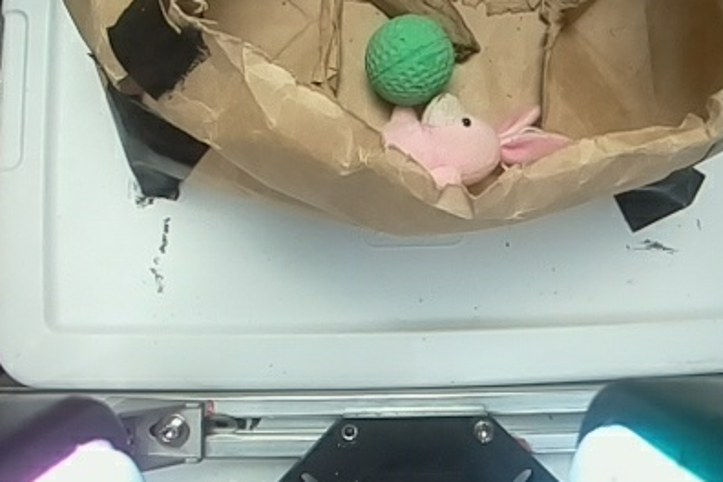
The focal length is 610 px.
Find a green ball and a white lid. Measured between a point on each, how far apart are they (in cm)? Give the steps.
Green ball: pixel (409, 62), depth ~ 25.2 cm
White lid: pixel (420, 298), depth ~ 27.8 cm
Offset in the image plane ~ 10.2 cm
Depth offset = 27.8 - 25.2 = 2.6 cm
Distance = sqrt(offset in the image plane**2 + depth offset**2) = sqrt(10.2**2 + 2.6**2) = 10.5 cm
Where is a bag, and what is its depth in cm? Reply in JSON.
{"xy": [238, 108], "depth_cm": 17.4}
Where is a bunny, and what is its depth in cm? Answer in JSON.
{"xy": [459, 143], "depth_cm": 25.4}
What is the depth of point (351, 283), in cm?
27.9
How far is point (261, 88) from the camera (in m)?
0.168
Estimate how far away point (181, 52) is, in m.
0.170
